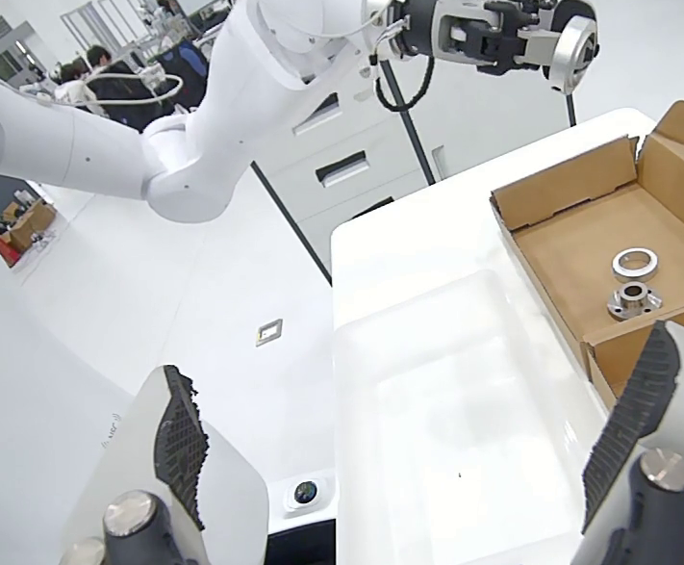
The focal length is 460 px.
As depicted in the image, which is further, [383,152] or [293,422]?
[293,422]

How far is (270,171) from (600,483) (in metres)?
1.156

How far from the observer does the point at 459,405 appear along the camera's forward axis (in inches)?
19.18

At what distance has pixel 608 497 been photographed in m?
0.069

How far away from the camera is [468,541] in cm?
37.5

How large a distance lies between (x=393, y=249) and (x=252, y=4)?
421 millimetres

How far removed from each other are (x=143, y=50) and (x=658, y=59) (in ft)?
14.167

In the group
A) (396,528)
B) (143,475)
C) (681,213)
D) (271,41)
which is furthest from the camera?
(681,213)

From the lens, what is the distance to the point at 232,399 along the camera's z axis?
1914 mm

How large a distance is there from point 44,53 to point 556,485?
25.166ft

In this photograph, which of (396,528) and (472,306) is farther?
(472,306)

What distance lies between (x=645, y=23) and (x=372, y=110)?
2753 millimetres

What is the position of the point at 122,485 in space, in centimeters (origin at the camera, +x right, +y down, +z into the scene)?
(-4.1, 3.7, 8.8)

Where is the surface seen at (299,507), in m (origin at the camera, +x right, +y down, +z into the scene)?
(-0.088, 0.419, 0.847)

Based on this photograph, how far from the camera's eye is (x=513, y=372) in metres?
0.484

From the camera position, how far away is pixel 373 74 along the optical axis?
3.323 feet

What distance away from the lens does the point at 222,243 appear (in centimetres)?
314.8

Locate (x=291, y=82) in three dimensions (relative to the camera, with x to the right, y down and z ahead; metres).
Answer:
(-0.047, -0.184, 0.464)

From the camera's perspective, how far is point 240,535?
0.497 metres

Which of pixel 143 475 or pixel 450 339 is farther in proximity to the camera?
pixel 450 339

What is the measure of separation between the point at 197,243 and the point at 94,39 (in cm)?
409.9

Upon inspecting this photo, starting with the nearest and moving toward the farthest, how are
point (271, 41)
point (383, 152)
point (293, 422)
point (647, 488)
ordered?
point (647, 488) → point (271, 41) → point (383, 152) → point (293, 422)

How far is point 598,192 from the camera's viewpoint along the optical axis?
0.629 m
